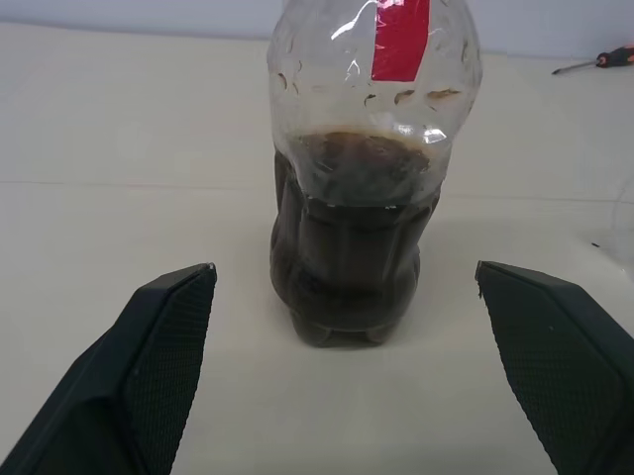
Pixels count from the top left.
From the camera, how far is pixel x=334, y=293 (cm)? Roughly 14.2 cm.
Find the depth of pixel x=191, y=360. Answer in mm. I'd estimate 83 mm.
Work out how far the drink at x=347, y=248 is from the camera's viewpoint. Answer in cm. Estimated at 12.6 cm.
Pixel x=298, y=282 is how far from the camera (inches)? About 5.7 in.
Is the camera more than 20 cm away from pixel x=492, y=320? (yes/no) no
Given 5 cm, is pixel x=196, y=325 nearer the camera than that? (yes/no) no
